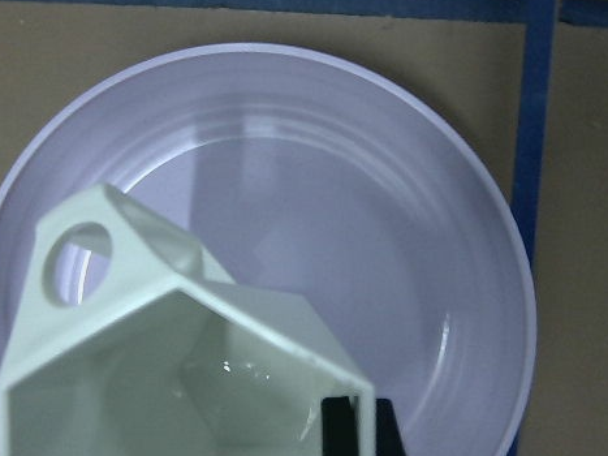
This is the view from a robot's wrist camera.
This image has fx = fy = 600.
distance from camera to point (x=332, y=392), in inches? 7.2 inches
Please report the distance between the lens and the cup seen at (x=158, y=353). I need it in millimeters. 201 millimeters
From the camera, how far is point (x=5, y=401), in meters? 0.156 meters
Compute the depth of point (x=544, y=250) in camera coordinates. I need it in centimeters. 22.5 centimeters
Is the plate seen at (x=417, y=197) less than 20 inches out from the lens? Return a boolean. True
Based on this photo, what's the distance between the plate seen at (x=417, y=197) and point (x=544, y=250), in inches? 2.1 inches
